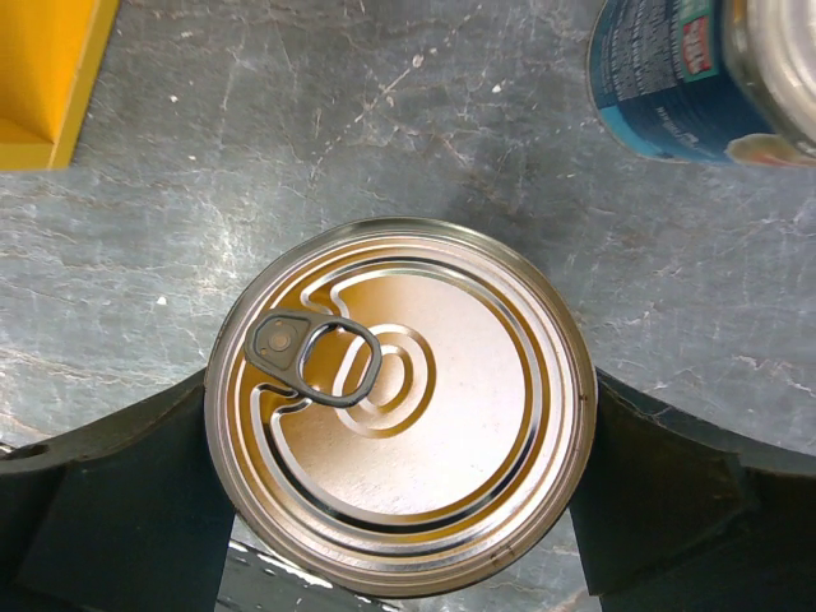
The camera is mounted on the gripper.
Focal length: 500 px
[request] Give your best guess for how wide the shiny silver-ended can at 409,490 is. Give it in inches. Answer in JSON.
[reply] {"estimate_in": 3.3}
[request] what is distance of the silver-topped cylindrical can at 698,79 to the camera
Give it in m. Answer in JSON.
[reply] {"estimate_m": 0.129}
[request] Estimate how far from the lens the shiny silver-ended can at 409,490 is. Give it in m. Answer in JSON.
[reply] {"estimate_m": 0.101}
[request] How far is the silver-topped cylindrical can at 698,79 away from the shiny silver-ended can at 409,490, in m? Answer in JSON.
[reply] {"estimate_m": 0.126}
